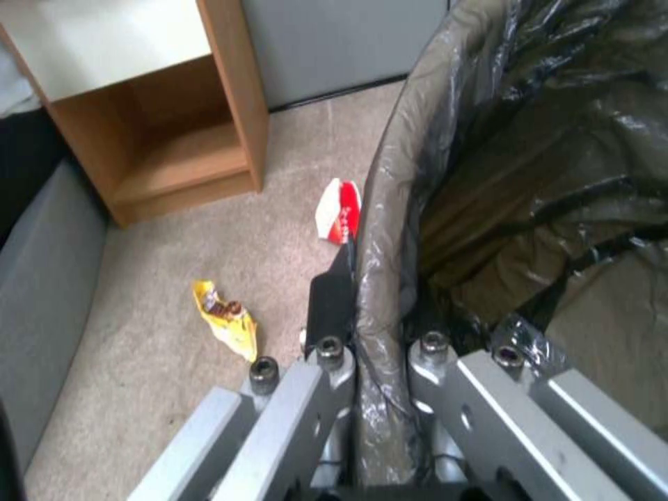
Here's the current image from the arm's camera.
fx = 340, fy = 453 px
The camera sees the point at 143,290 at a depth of 74.6 cm.
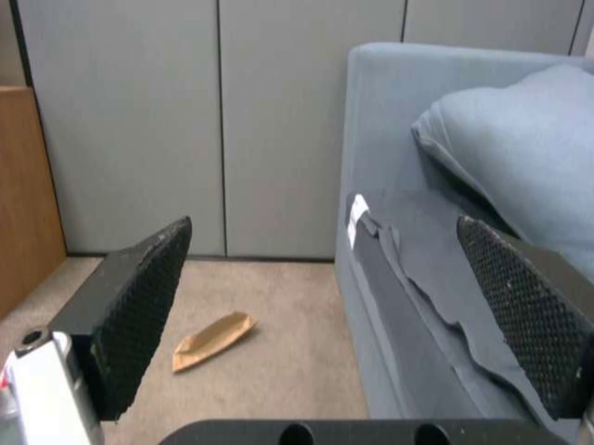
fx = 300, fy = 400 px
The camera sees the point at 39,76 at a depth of 91.5 cm.
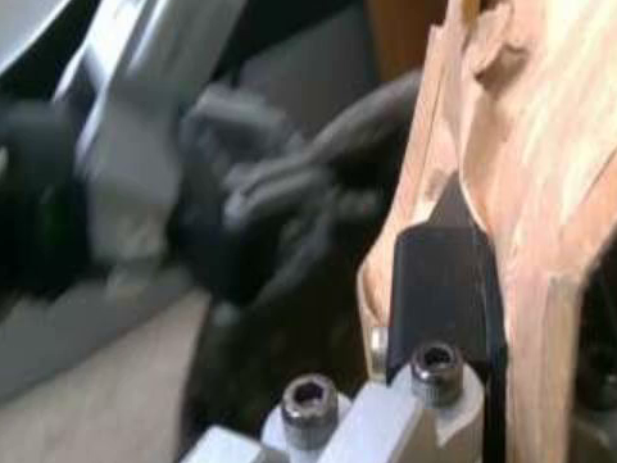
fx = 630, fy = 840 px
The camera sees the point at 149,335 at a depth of 87.1 cm.
